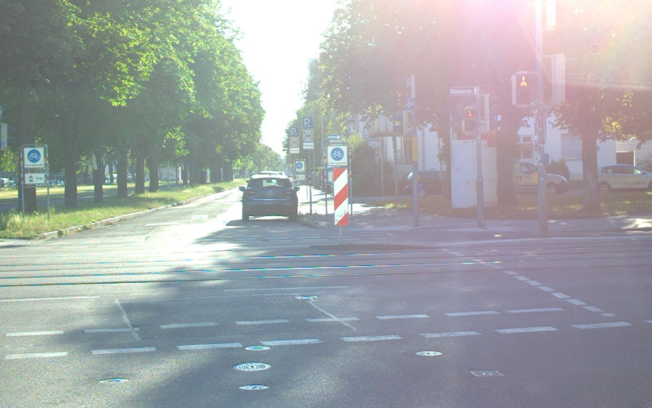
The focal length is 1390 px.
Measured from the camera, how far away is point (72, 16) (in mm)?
37603

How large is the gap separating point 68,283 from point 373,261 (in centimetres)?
495

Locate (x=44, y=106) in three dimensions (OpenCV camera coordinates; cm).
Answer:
(-1018, -348, 5042)

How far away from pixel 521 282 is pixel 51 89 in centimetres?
3600

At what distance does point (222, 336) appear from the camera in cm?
1248

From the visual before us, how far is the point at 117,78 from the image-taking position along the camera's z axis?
58.0 m

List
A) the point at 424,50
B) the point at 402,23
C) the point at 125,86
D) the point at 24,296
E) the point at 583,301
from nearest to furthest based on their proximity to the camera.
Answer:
the point at 583,301 < the point at 24,296 < the point at 424,50 < the point at 402,23 < the point at 125,86

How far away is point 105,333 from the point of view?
12.9m

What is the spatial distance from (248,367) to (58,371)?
146 cm

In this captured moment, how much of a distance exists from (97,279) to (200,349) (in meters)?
7.13

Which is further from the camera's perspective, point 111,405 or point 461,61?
point 461,61

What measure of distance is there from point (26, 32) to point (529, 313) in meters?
25.6

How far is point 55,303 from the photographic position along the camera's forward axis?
15.5 metres

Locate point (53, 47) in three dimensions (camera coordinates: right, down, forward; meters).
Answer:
(-7.40, -4.23, 37.85)

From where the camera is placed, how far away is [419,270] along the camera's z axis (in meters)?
18.8

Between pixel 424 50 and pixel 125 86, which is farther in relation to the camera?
pixel 125 86

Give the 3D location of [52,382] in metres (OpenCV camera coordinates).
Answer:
(-1.98, 1.29, 10.11)

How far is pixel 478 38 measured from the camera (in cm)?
3668

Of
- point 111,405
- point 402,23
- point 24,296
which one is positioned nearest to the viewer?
point 111,405

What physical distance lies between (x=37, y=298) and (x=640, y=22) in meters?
19.4

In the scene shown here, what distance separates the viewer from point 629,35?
31852 millimetres

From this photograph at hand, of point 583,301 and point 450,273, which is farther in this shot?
point 450,273

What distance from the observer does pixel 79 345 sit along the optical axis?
12204 millimetres
